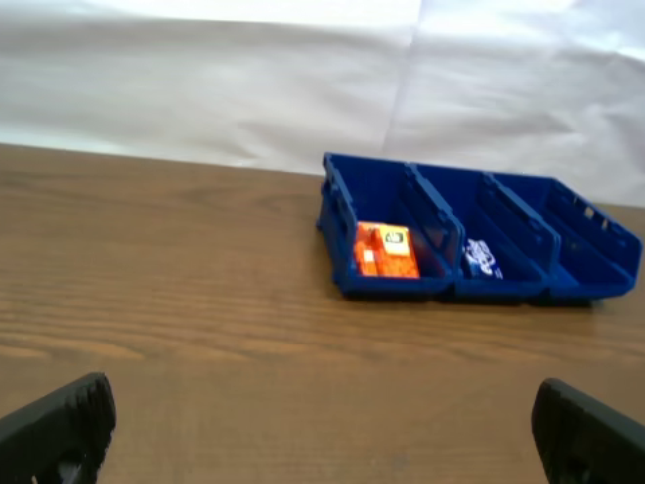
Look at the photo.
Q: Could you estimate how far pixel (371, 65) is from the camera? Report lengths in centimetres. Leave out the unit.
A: 54.6
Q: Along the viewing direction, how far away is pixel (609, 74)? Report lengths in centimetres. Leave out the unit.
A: 60.4
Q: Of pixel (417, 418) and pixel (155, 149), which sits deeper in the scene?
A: pixel (155, 149)
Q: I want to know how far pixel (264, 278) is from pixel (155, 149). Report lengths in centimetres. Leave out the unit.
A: 28.1
